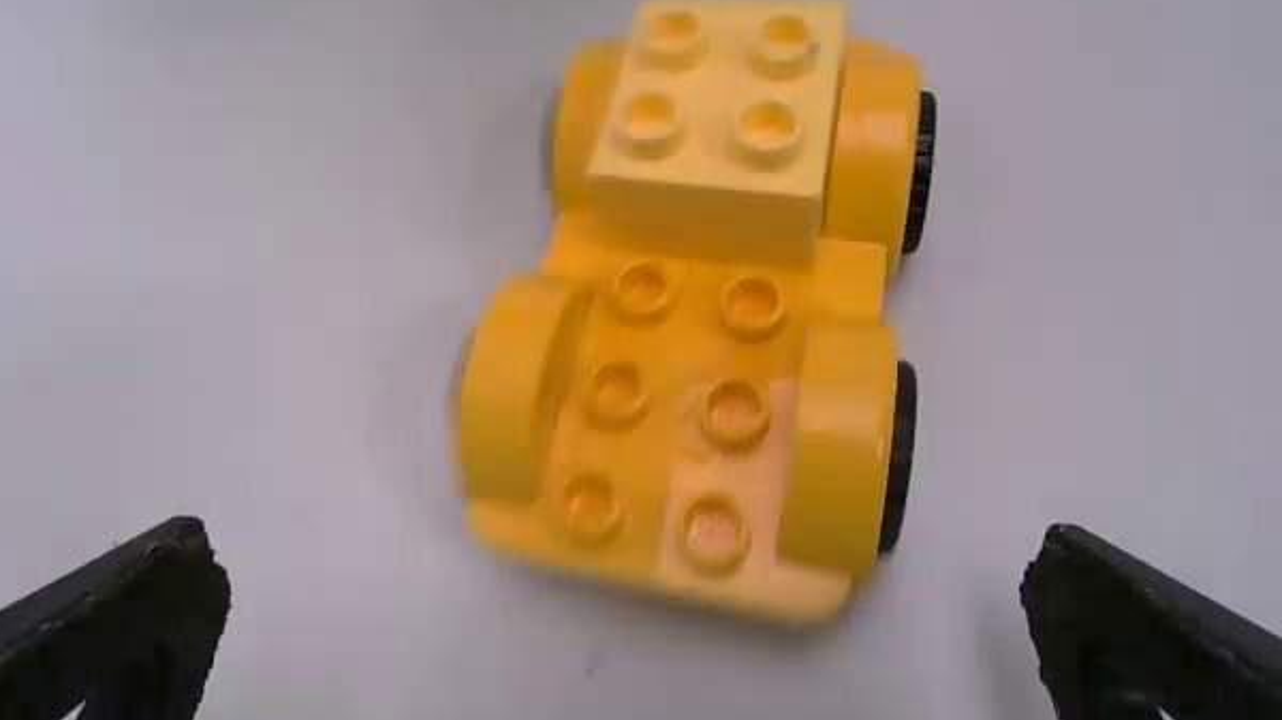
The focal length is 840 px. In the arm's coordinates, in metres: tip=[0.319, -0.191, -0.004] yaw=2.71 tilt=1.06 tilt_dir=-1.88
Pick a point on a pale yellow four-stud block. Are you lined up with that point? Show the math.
Pale yellow four-stud block: at (710, 95)
Where the gripper would land, going straight down: (647, 599)
Gap right in the image ≈ 0.016 m
Gap up in the image ≈ 0.063 m
Image right, in the arm's axes = (cos(yaw), sin(yaw)) = (cos(2.71), sin(2.71)) = (-0.908, 0.418)
Image up, in the arm's axes = (-sin(yaw), cos(yaw)) = (-0.418, -0.908)
Move = gap right · image right + gap up · image up = 0.016 · (-0.908, 0.418) + 0.063 · (-0.418, -0.908) = (-0.041, -0.051) m
Goal = tip + move = (0.319, -0.191) + (-0.041, -0.051) = (0.278, -0.242) m
Distance to move = √((-0.041)² + (-0.051)²) = 0.065 m
Lined up (within 0.02 m)? 0.065 ≥ 0.02, so no
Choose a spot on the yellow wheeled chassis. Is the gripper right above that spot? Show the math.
Yellow wheeled chassis: at (663, 366)
Where the gripper would land, going straight down: (647, 599)
Gap right in the image ≈ 0.005 m
Gap up in the image ≈ 0.031 m
Image right, in the arm's axes = (cos(yaw), sin(yaw)) = (cos(2.71), sin(2.71)) = (-0.908, 0.418)
Image up, in the arm's axes = (-sin(yaw), cos(yaw)) = (-0.418, -0.908)
Move = gap right · image right + gap up · image up = 0.005 · (-0.908, 0.418) + 0.031 · (-0.418, -0.908) = (-0.017, -0.026) m
Goal = tip + move = (0.319, -0.191) + (-0.017, -0.026) = (0.302, -0.217) m
Distance to move = √((-0.017)² + (-0.026)²) = 0.031 m
Lined up (within 0.02 m)? 0.031 ≥ 0.02, so no
